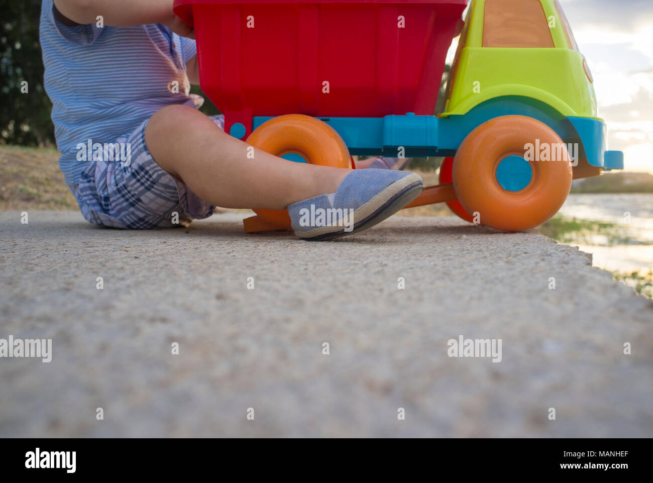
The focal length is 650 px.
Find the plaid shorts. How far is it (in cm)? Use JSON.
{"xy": [137, 190], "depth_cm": 72.5}
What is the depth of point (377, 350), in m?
0.376
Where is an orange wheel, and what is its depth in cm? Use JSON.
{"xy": [512, 148], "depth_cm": 68.7}
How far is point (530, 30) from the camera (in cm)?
71.9
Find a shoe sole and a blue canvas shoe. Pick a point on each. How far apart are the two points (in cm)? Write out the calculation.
Shoe sole: pixel (378, 210), depth: about 58.6 cm
Blue canvas shoe: pixel (354, 203), depth: about 58.6 cm
Difference in the image plane: about 2.3 cm
Depth difference = 58.6 - 58.6 = 0.0 cm
Straight-line distance = sqrt(difference in the image plane^2 + depth difference^2) = sqrt(2.3^2 + 0.0^2) = 2.3 cm
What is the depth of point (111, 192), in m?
0.748
